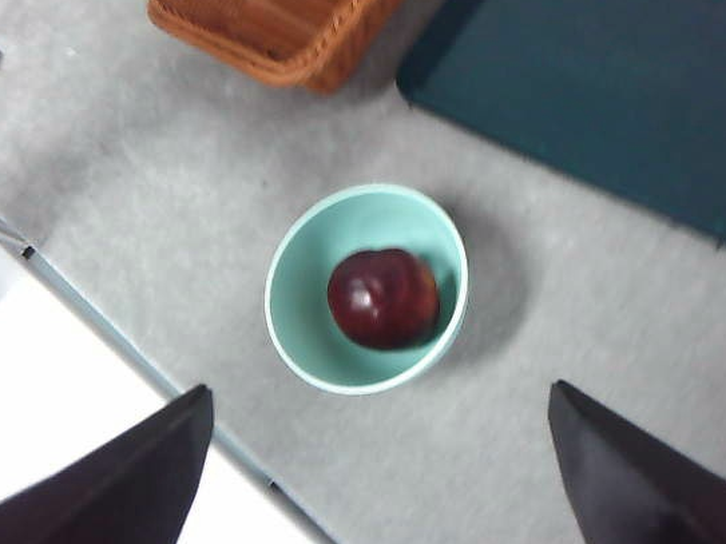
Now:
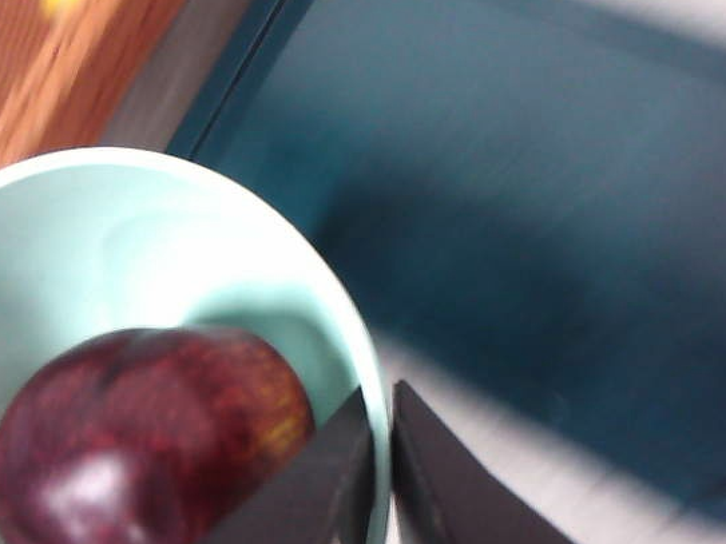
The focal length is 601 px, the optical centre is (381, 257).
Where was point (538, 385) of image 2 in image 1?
[624, 178]
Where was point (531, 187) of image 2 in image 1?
[631, 70]
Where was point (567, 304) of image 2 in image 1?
[648, 134]
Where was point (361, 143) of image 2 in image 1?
[524, 49]
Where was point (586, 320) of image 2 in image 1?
[659, 142]
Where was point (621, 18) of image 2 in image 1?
out of view
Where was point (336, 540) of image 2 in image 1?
on the gripper
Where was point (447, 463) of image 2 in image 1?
on the gripper
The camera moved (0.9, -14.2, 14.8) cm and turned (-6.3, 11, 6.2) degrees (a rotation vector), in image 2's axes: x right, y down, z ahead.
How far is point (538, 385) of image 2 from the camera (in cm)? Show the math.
Same point in image 1: (624, 178)
Lens distortion: small
With the camera's turn undone = (624, 178) rotated by (6.3, -11, -6.2) degrees = (489, 97)
Disparity in y = 97 - 385 = -288 px
Pixels from centre = 97 - 257 = -160 px
Depth = (focal length * move down - pixels from centre * move ahead) / disparity = (601 * (-14.2) - (-160) * 14.8) / (-288) = (-8534.2 - (-2368)) / (-288) = -6166.2 / (-288) = 21.4 cm
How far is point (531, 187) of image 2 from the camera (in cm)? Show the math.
Same point in image 1: (631, 70)
Lens distortion: small
With the camera's turn undone = (631, 70) rotated by (6.3, -11, -6.2) degrees = (487, -12)
Disparity in y = -12 - 187 = -199 px
Pixels from centre = -12 - 257 = -269 px
Depth = (focal length * move down - pixels from centre * move ahead) / disparity = (601 * (-14.2) - (-269) * 14.8) / (-199) = (-8534.2 - (-3981.2)) / (-199) = -4553 / (-199) = 22.9 cm
